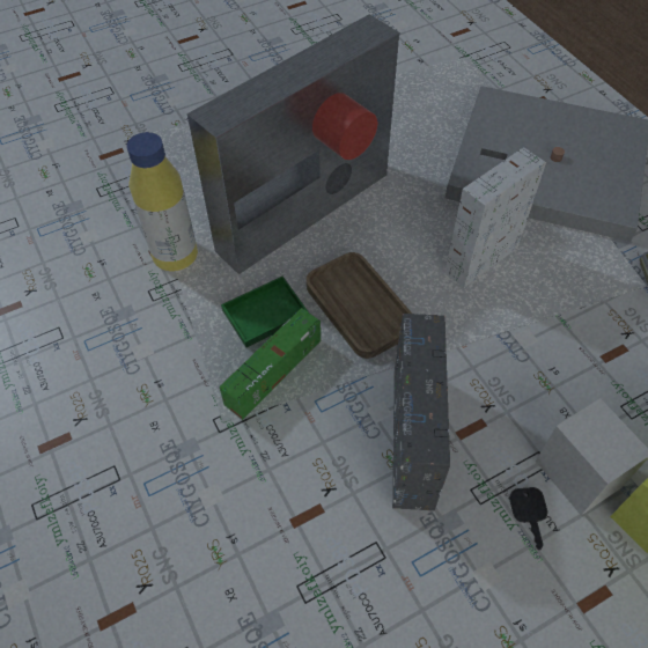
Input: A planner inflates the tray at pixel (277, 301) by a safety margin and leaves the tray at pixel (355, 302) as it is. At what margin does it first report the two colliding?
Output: 0.6 in
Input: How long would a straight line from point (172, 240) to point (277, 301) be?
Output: 4.5 in
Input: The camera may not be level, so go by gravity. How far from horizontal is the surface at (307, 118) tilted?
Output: 89 deg
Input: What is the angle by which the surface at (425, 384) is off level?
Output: 0 deg
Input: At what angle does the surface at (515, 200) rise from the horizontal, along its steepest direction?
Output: 90 deg
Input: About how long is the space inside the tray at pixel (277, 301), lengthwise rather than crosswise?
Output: 2.5 in
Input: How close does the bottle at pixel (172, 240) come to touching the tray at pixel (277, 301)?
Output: 2.6 in
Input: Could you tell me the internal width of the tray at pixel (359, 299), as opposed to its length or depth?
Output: 2.3 in
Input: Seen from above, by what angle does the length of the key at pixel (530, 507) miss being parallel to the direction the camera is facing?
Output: 4 deg
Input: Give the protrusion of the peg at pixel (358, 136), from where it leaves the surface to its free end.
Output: 1.4 in
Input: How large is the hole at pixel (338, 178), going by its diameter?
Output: 1.4 in
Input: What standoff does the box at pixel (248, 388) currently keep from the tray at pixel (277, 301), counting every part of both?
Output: 0.3 in
